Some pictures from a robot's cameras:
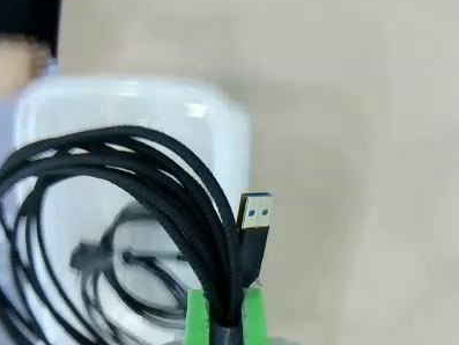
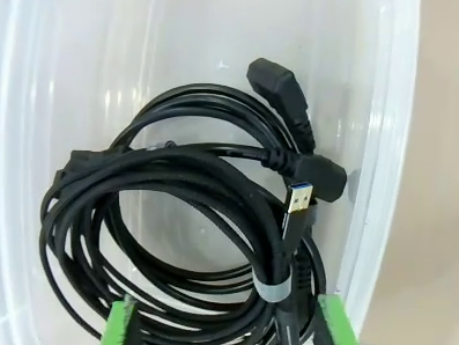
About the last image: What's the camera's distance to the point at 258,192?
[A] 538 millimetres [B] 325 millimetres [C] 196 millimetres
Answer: [C]
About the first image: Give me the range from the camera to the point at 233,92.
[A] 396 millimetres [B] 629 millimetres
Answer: [A]
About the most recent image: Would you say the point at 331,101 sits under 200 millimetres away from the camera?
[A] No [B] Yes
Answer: [A]
